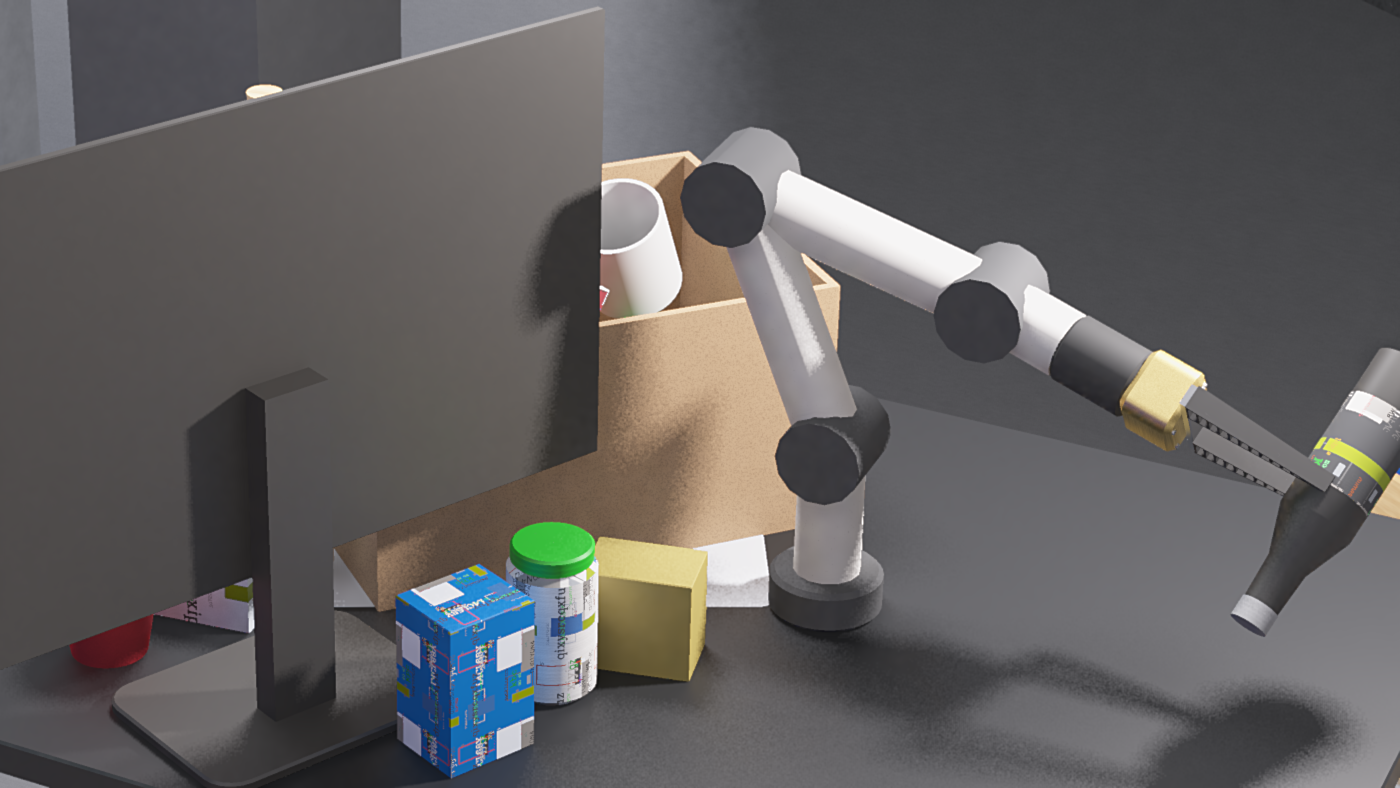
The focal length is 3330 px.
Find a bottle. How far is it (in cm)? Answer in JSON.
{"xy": [1345, 502], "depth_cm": 244.4}
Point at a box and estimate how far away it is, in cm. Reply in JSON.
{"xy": [650, 608], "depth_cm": 255.4}
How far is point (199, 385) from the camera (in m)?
2.358
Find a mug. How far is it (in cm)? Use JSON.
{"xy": [636, 251], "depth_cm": 274.5}
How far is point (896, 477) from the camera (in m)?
2.884
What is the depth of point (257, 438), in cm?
239.1
